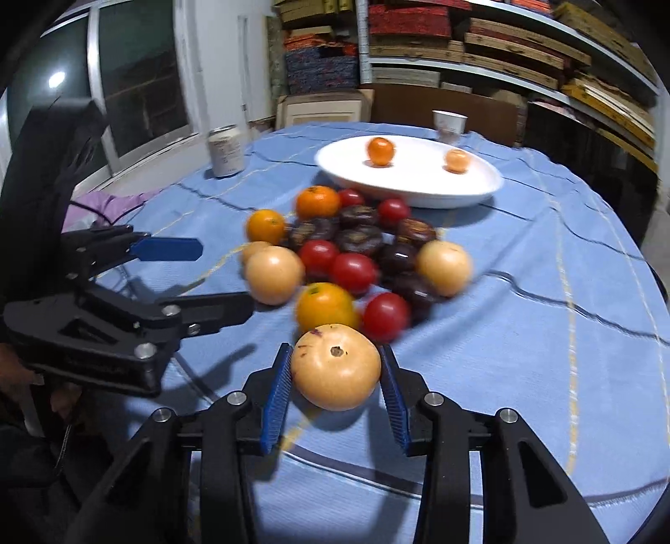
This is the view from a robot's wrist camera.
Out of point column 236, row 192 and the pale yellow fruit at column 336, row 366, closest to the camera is the pale yellow fruit at column 336, row 366.
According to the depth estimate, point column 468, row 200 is 235 millimetres from the camera.
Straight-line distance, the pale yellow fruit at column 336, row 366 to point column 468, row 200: 228 millimetres.
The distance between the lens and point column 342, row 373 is 100 millimetres.
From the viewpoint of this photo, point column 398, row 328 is 142 millimetres away.
